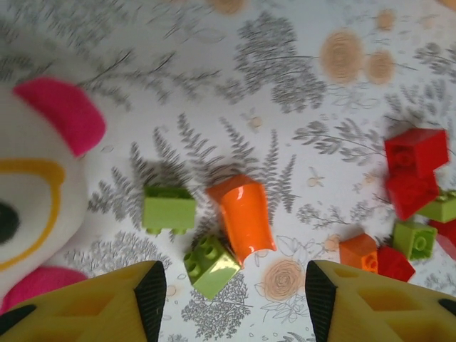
<question>If someone who confuses left with right were asked to point at the object on the right here, which would they point at, the red lego at (418, 151) or the light green lego at (169, 206)?</question>
<answer>The light green lego</answer>
<question>Turn this photo 90° to the right: does the red lego at (418, 151) end up below or above the light green lego at (169, 206)?</question>
<answer>Below</answer>
<question>To drag a selection box from the center of the light green lego at (169, 206) to the center of the red lego at (418, 151) in top-origin pixel coordinates, would the y displacement be negative or positive?</question>
<answer>Negative</answer>
